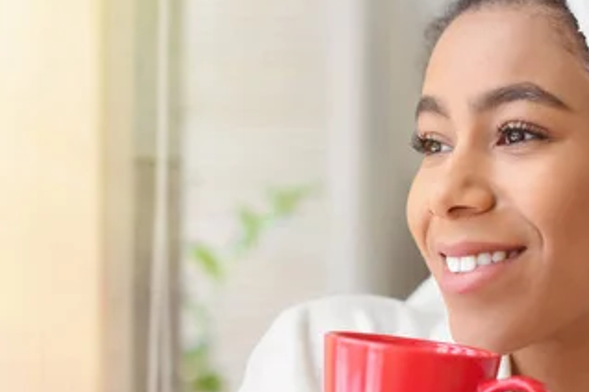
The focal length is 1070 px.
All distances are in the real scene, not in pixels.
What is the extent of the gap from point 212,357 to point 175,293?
9 cm

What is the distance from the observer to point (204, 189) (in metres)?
1.19

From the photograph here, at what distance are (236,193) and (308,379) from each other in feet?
0.84

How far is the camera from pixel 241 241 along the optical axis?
1210 mm

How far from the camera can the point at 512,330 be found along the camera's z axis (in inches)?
34.2

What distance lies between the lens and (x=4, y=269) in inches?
44.1

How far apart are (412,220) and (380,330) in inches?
7.1

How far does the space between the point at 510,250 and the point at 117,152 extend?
47 centimetres

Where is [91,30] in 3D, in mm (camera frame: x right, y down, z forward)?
(-211, -172, 1133)

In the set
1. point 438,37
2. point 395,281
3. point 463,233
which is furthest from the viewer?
point 395,281

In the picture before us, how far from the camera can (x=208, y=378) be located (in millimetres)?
1204

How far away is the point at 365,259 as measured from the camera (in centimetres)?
123

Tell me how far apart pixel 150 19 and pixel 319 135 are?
228mm

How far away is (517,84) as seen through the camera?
0.89 m

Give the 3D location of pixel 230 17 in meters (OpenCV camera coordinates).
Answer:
(-0.07, -0.20, 1.19)

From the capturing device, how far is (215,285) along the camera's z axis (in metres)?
1.20

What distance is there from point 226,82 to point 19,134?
23cm

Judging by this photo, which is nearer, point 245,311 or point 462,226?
point 462,226

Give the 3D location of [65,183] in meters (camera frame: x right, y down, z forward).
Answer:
(-0.24, -0.01, 1.13)

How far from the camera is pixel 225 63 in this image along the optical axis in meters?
1.19

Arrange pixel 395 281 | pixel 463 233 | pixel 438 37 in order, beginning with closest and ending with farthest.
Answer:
1. pixel 463 233
2. pixel 438 37
3. pixel 395 281

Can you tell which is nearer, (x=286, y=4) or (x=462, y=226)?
(x=462, y=226)

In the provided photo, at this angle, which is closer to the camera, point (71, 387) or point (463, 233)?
point (463, 233)
